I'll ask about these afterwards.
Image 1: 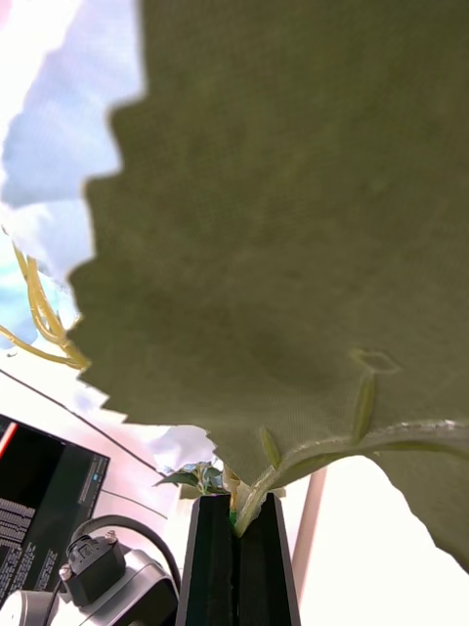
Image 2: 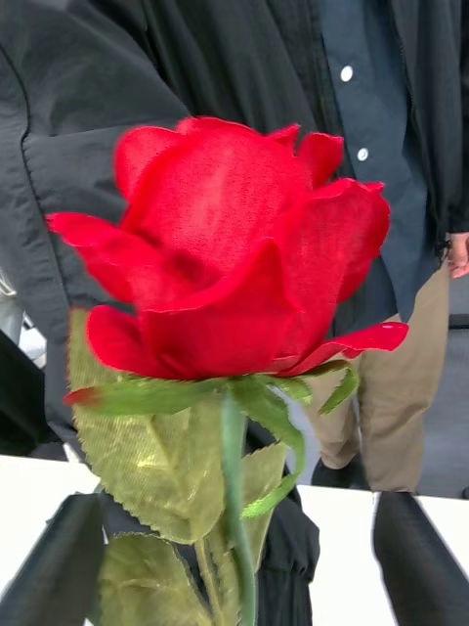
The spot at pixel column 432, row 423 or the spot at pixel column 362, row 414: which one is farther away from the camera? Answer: spot at pixel column 432, row 423
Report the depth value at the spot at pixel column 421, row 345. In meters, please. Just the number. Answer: 0.67
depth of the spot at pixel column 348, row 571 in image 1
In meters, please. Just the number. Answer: 0.46
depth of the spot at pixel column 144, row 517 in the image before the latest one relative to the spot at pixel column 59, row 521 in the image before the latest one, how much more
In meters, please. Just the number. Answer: 0.30
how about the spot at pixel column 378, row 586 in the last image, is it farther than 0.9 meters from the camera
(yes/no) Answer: No
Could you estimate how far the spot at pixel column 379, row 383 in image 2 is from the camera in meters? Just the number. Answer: 0.77
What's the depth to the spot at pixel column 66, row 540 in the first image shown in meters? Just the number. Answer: 1.68
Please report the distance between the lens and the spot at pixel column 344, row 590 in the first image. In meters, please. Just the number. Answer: 0.46
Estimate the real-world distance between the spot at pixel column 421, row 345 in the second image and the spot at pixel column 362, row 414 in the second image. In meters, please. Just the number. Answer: 0.27
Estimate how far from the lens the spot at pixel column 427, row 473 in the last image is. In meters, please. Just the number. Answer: 1.09
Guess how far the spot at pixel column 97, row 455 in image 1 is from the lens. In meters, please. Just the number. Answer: 1.97
